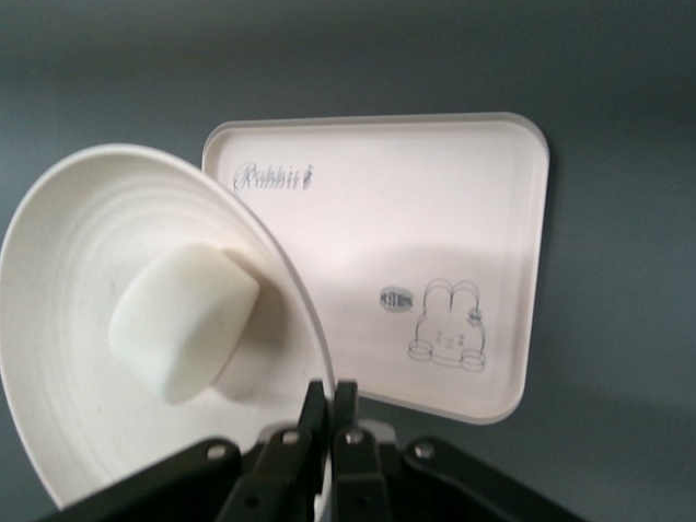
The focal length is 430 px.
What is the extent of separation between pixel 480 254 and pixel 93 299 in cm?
24.4

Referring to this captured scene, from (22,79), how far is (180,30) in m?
0.254

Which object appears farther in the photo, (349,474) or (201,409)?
(201,409)

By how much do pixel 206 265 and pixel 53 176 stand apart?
0.070 m

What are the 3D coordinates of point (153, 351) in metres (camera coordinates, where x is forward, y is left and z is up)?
(0.145, 0.067, -0.031)

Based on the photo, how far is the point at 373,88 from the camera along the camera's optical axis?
1.107ft

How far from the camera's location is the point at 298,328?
16.4cm

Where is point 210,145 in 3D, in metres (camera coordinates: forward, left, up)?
(0.403, 0.130, 0.110)

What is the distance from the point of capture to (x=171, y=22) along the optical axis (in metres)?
0.420

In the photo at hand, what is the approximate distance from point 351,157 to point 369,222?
5.6 centimetres

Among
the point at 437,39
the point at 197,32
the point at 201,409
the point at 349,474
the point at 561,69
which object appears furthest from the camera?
the point at 197,32

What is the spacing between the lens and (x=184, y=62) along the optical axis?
1.362 ft

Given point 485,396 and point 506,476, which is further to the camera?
point 485,396

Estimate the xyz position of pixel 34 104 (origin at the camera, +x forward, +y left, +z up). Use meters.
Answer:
(0.512, 0.380, 0.190)

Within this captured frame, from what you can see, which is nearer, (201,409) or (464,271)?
(201,409)

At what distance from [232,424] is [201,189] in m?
0.102

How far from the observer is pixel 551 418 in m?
0.296

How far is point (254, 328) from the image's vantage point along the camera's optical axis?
176 millimetres

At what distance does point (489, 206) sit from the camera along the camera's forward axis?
30.4 cm

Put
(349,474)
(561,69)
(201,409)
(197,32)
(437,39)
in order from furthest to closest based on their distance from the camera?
1. (197,32)
2. (437,39)
3. (561,69)
4. (201,409)
5. (349,474)

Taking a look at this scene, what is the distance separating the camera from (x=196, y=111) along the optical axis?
0.412 m

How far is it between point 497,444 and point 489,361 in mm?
63

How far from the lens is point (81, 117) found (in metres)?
0.480
